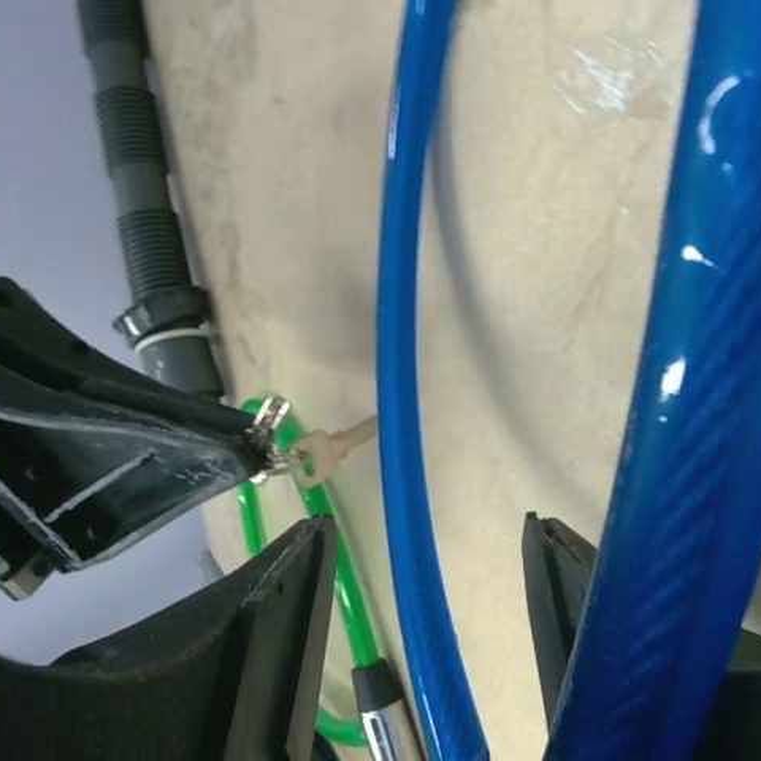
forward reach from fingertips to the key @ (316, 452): 2.6 in
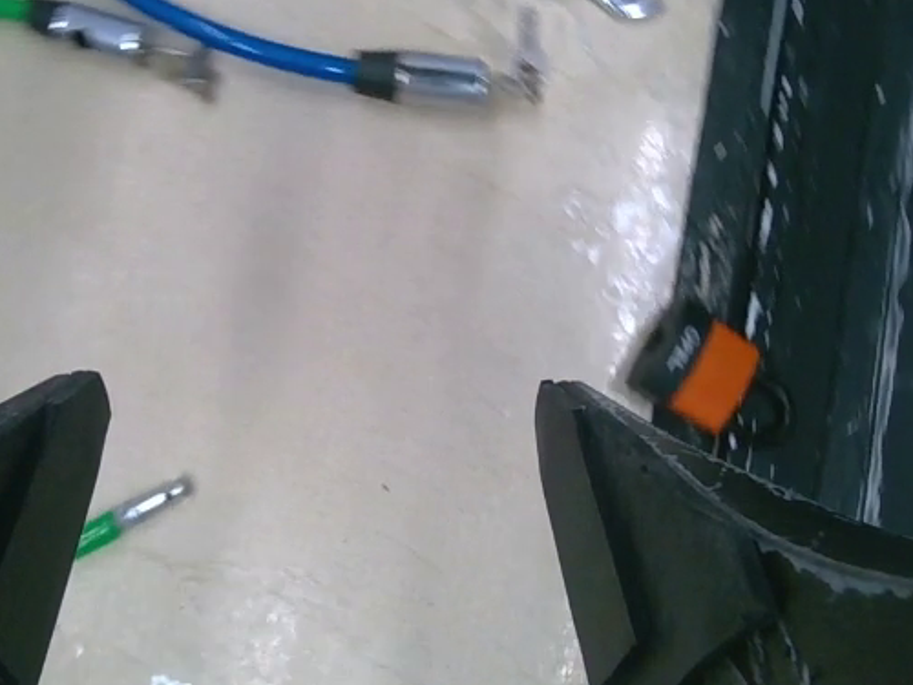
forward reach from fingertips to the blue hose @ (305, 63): 9.2 in
